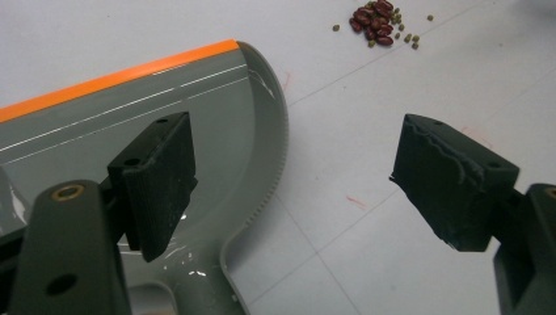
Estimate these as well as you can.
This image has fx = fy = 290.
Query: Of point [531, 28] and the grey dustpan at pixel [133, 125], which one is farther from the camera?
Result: Point [531, 28].
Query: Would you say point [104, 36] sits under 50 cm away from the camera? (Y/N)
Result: Y.
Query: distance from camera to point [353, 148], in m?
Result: 0.198 m.
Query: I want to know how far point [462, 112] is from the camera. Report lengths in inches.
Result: 8.7 in.
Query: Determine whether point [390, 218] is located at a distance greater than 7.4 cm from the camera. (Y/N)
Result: Y.
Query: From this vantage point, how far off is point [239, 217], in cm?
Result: 17.0 cm.
